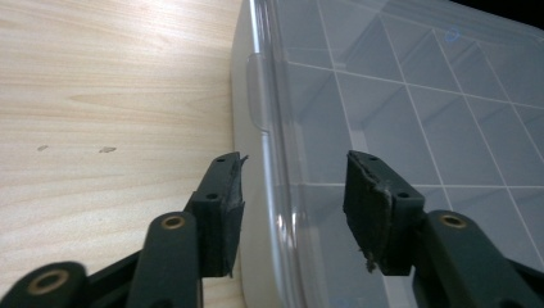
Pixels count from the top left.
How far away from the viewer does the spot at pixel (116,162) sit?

Roughly 17.1 centimetres.

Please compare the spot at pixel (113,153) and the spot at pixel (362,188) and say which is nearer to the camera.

It's the spot at pixel (362,188).

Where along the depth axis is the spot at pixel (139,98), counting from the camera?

The camera is 19.4 centimetres from the spot at pixel (139,98).

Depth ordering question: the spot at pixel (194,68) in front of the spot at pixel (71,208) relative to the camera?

no

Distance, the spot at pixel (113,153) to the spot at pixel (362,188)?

Close to 15.4 centimetres.

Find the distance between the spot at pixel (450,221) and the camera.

About 6.7 centimetres.

